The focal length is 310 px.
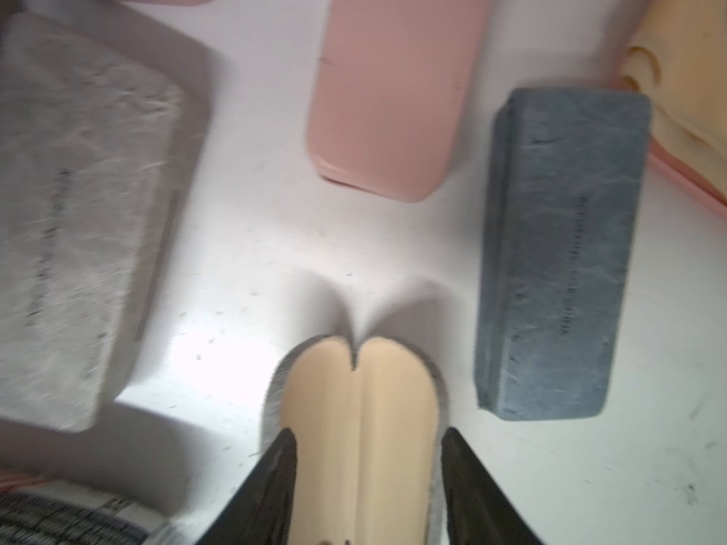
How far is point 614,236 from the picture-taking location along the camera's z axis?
155mm

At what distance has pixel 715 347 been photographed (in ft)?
0.69

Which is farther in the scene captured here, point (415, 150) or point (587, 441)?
point (587, 441)

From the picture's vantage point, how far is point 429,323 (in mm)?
188

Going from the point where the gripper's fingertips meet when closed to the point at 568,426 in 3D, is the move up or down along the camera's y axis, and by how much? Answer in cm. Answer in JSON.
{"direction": "down", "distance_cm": 4.9}

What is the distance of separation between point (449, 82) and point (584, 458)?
0.812 feet

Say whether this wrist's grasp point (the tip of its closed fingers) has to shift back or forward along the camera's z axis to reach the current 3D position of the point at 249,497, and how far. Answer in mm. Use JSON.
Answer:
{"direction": "back", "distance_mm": 26}

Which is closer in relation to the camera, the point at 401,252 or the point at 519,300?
the point at 519,300

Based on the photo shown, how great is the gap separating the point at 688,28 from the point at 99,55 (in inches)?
10.91

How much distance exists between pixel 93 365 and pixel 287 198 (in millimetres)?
115

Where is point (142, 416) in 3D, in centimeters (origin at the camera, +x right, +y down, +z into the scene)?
(-12.8, 7.8, 17.8)

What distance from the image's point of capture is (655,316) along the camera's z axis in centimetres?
20.3

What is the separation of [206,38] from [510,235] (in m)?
0.17

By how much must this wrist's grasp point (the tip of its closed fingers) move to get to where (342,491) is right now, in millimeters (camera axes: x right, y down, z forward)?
(-11, 50, 55)

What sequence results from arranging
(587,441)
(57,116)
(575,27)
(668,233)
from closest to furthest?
(57,116), (575,27), (668,233), (587,441)

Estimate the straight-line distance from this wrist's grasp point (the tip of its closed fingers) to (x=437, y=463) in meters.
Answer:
0.05

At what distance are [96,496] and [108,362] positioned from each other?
0.08m

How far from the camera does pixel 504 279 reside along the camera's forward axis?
0.517 feet

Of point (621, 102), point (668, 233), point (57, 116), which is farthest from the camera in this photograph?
point (668, 233)

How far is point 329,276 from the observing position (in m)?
0.17

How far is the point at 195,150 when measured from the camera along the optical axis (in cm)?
14.9

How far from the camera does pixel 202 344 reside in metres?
0.17

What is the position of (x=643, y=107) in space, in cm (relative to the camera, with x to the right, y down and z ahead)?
(13.3, -7.3, 14.4)

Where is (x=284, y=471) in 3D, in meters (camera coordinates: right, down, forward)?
(-0.022, 0.051, 0.085)

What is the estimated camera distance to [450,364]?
194 millimetres

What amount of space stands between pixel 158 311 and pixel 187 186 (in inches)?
2.62

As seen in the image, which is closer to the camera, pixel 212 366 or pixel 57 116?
pixel 57 116
